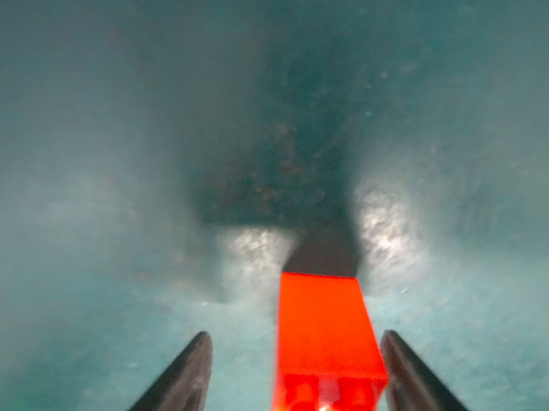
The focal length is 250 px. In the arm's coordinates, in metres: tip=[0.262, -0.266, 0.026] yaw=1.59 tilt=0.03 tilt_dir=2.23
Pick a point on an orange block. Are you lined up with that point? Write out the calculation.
Orange block: at (332, 376)
Where the gripper would land: (296, 352)
Gap right in the picture ≈ 0.009 m
Gap up in the picture ≈ 0.020 m, after correcting for the viewing angle (in raw pixels, the point is below the landing spot)
Picture right, in the arm's axes = (cos(yaw), sin(yaw)) = (cos(1.59), sin(1.59)) = (-0.019, 1.000)
Picture up, in the arm's axes = (-sin(yaw), cos(yaw)) = (-1.000, -0.019)
Move = gap right × picture right + gap up × picture up = 0.009 × (-0.019, 1.000) + 0.020 × (-1.000, -0.019) = (-0.020, 0.009) m
Goal = tip + move = (0.262, -0.266) + (-0.020, 0.009) = (0.242, -0.257) m
Distance to move = √((-0.020)² + 0.009²) = 0.022 m
Lined up (within 0.02 m)? 0.022 ≥ 0.02, so no
